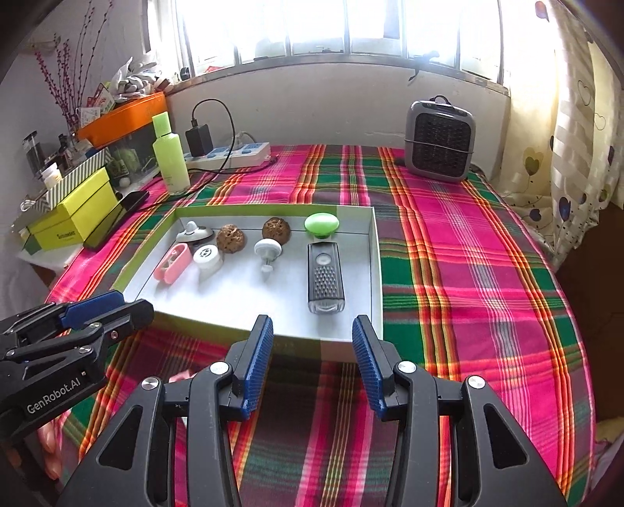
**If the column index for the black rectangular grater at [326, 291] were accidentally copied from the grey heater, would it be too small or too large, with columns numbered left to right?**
too large

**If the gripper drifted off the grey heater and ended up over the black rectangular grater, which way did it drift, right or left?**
left

